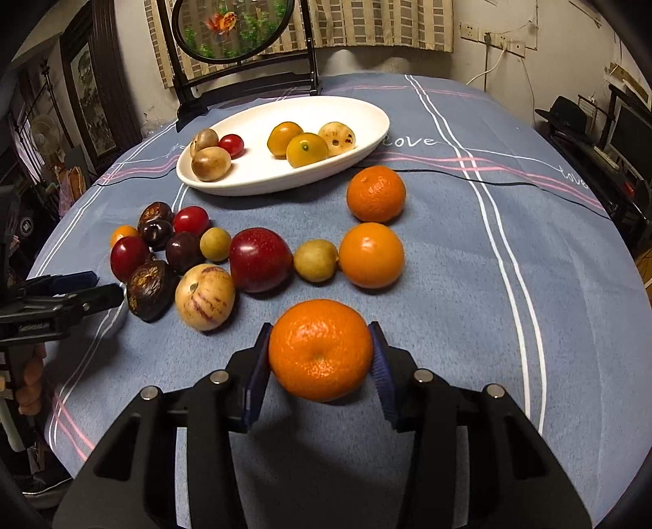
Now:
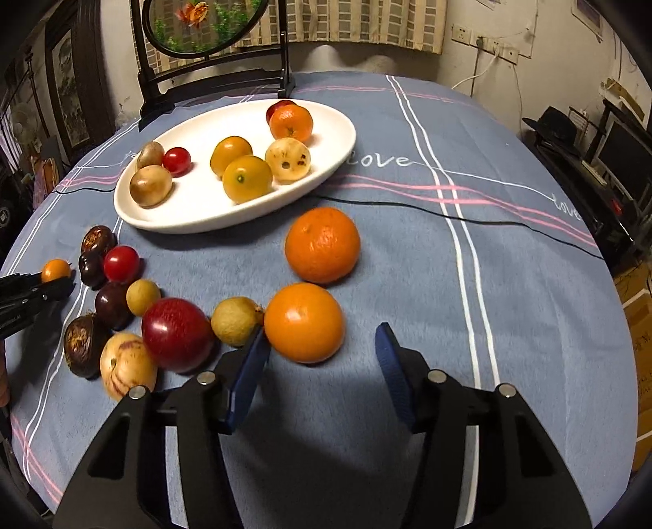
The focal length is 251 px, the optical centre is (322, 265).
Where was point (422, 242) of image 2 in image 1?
[452, 197]
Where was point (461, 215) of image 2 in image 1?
[480, 178]
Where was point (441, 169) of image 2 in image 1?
[461, 147]
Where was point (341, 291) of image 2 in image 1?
[394, 228]
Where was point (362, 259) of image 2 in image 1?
[407, 207]
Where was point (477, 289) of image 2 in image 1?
[500, 230]
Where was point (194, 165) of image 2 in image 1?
[246, 150]
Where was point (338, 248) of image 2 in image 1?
[392, 190]
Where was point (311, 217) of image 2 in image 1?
[367, 171]
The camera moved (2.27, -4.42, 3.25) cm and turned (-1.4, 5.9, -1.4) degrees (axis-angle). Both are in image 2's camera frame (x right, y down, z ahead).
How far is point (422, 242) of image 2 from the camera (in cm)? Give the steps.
Match in image 1: (452, 197)
Lens distortion: too large to triangulate
Depth by eye ≈ 16.4 cm
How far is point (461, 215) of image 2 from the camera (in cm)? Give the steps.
Match in image 1: (480, 178)
Lens distortion: too large to triangulate
Depth by eye ≈ 17.7 cm
